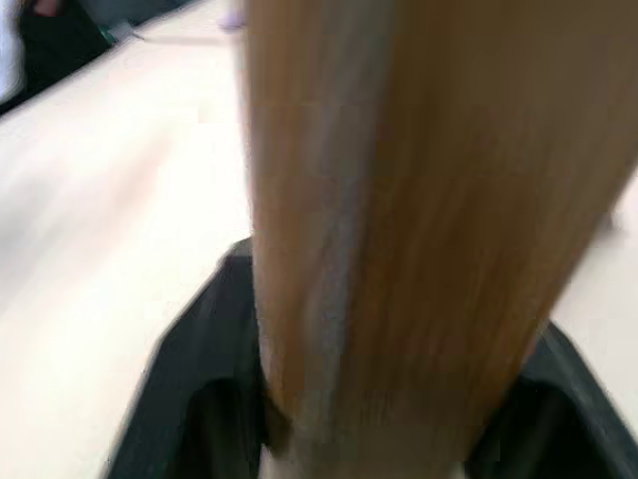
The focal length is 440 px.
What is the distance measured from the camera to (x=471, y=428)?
0.202 feet

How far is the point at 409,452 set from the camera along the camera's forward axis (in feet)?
0.21

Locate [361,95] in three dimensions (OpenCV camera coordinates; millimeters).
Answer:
(4, -15, 44)

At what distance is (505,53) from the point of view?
0.04 meters

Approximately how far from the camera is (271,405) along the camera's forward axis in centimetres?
6.2

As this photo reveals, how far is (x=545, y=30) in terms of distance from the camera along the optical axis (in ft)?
0.14

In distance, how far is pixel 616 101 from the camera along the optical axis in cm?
4.6

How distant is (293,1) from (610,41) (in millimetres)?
32

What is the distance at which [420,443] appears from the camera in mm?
62

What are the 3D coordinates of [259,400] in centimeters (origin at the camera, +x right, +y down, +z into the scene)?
(-0.8, 2.2, 6.1)

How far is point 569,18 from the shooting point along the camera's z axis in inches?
1.61

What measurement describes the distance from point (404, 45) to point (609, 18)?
0.02m

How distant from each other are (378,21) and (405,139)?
1.2 cm

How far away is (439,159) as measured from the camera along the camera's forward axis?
47 millimetres

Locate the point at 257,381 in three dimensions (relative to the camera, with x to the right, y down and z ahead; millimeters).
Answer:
(-8, 19, 60)

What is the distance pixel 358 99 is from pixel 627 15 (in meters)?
0.03
